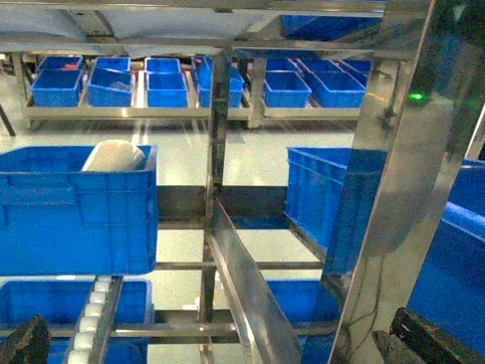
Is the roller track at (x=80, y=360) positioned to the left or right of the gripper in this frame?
Left.
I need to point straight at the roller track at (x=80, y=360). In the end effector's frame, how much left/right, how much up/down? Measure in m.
Left 0.123 m and down 0.273 m.
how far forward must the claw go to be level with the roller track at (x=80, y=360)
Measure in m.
Approx. 0.241 m.
